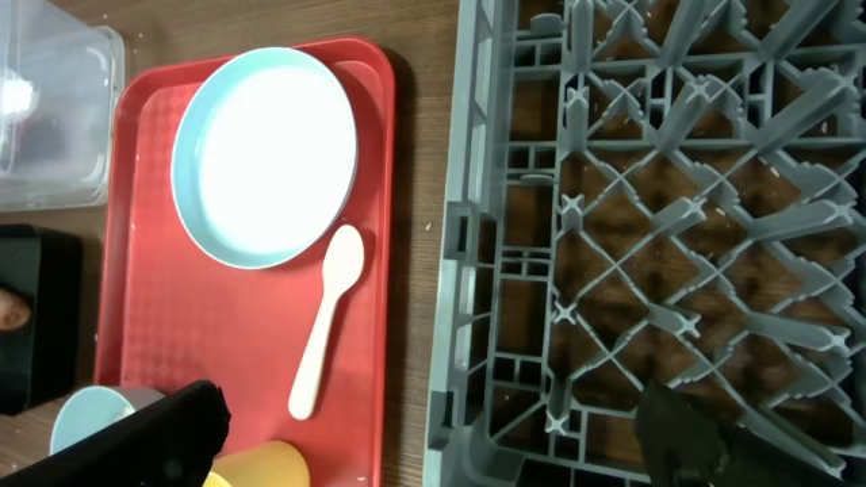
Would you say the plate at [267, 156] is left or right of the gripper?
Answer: Left for the plate at [267, 156].
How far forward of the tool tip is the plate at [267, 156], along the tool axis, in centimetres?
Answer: Around 30.5 cm to go.
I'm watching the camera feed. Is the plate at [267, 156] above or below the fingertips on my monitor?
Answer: The plate at [267, 156] appears above the fingertips in the picture.
